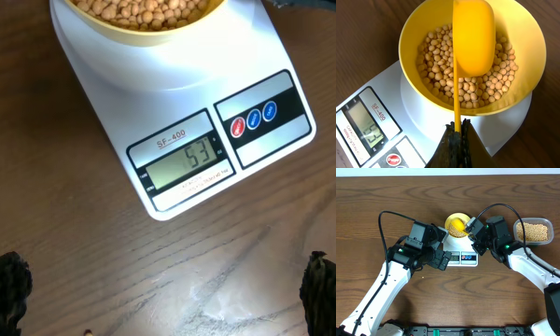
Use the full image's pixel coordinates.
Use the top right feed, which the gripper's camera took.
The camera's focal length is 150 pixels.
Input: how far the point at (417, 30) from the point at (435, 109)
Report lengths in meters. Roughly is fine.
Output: They're about 0.08 m apart.
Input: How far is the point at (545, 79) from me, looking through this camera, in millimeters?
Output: Roughly 195 mm.
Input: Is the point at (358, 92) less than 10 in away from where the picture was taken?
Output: Yep.
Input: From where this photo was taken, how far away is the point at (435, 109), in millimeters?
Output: Its depth is about 150 mm.
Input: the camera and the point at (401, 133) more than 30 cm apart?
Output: Nope.
